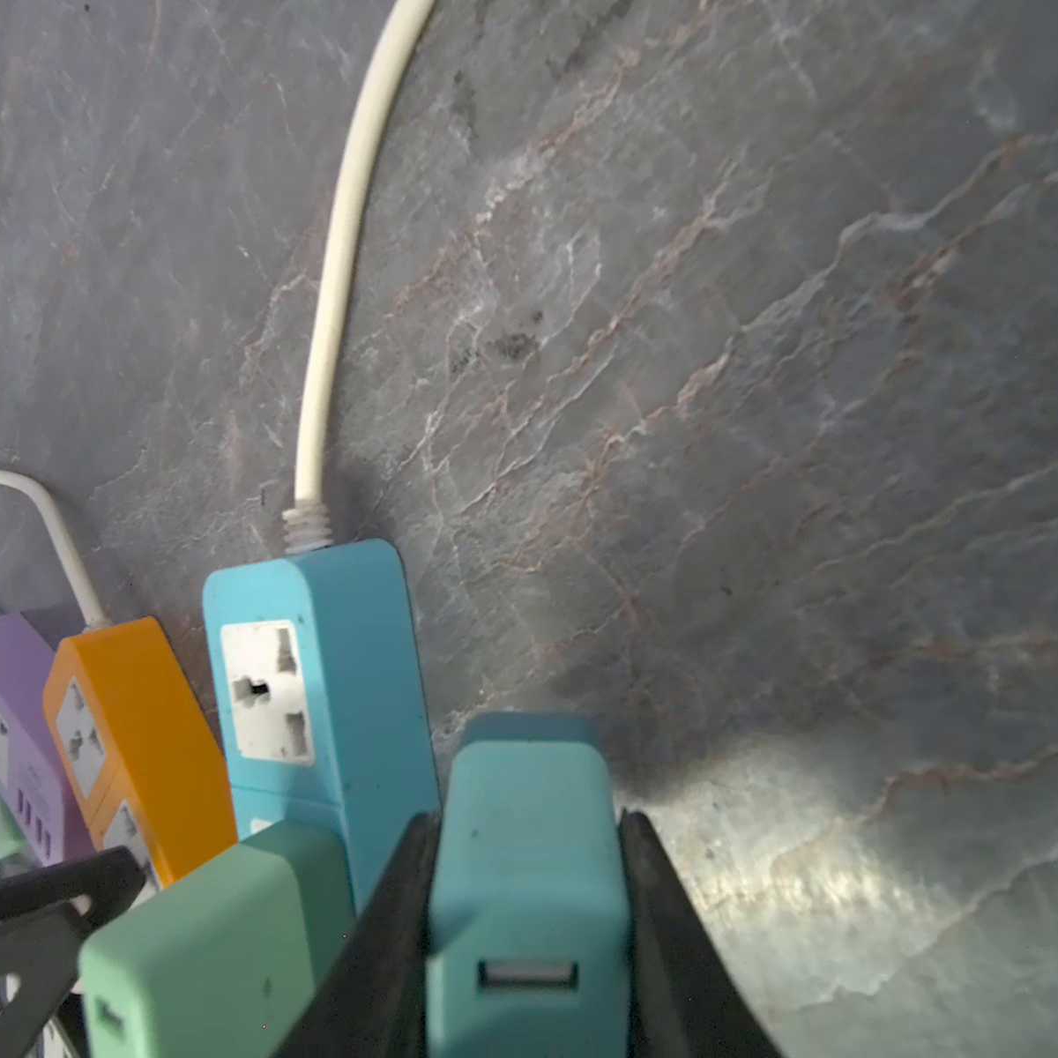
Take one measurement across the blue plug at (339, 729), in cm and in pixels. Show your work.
True size ≈ 5.6 cm
Opposite edges: (225, 747), (425, 716)
Size in pixels = √((425 − 225)² + (747 − 716)²) = 202 px
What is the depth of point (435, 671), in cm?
16.2
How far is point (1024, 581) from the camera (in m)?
0.09
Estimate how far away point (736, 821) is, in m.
0.12
